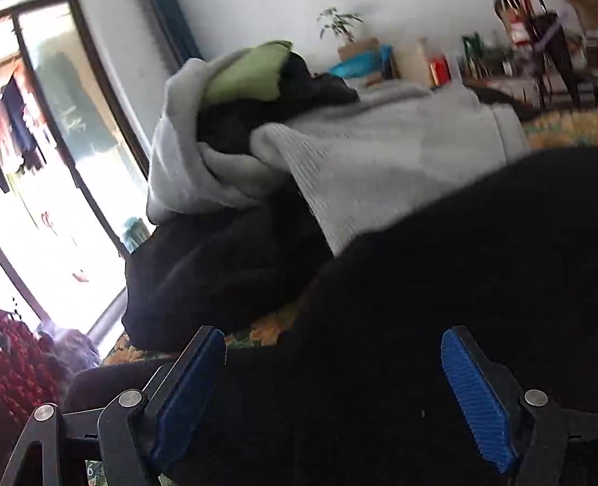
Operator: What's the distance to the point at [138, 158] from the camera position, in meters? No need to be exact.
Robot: 2.31m
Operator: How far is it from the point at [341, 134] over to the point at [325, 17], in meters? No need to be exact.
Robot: 2.47m
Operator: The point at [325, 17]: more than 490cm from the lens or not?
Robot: no
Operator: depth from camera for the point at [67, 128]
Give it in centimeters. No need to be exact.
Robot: 192cm
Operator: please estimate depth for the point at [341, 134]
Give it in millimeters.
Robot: 252mm
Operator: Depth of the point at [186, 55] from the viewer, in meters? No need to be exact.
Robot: 2.44m
